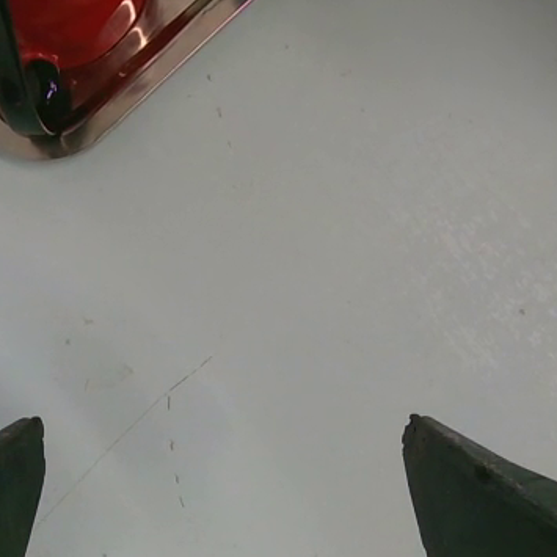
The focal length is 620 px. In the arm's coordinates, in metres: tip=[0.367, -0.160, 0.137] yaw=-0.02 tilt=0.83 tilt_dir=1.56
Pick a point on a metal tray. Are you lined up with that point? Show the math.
Metal tray: pixel (185, 11)
Going straight down, the gripper lands at: (230, 387)
Gap right in the picture ≈ -0.017 m
Gap up in the picture ≈ 0.161 m
Picture right, in the arm's axes = (cos(yaw), sin(yaw)) = (cos(-0.02), sin(-0.02)) = (1.000, -0.020)
Picture up, in the arm's axes = (-sin(yaw), cos(yaw)) = (0.020, 1.000)
Move = gap right × picture right + gap up × picture up = -0.017 × (1.000, -0.020) + 0.161 × (0.020, 1.000) = (-0.014, 0.161) m
Target = tip + move = (0.367, -0.160) + (-0.014, 0.161) = (0.353, 0.001) m
Length of the move = √((-0.014)² + 0.161²) = 0.162 m
Lined up (within 0.02 m)? 0.162 ≥ 0.02, so no
